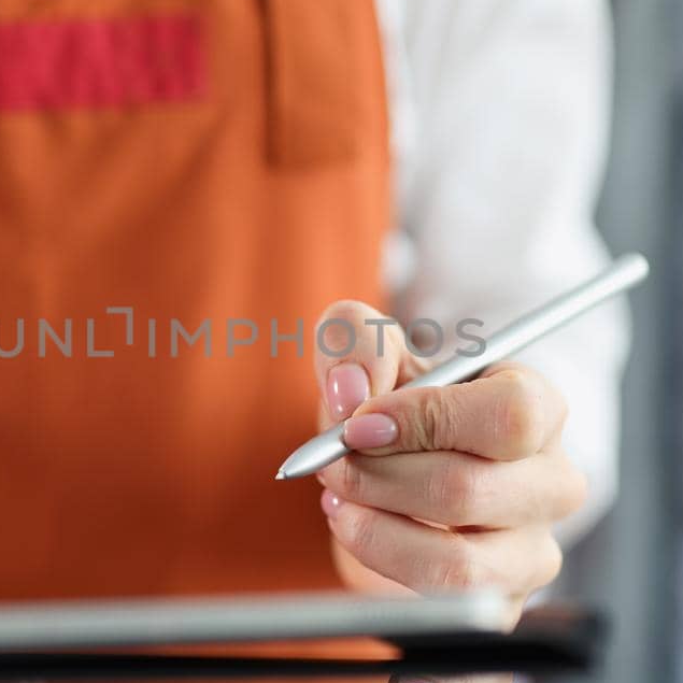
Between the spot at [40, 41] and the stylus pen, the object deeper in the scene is the spot at [40, 41].
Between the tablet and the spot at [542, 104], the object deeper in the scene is the spot at [542, 104].
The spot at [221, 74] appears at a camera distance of 29.2 in.
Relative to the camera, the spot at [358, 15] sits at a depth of 30.2 in.
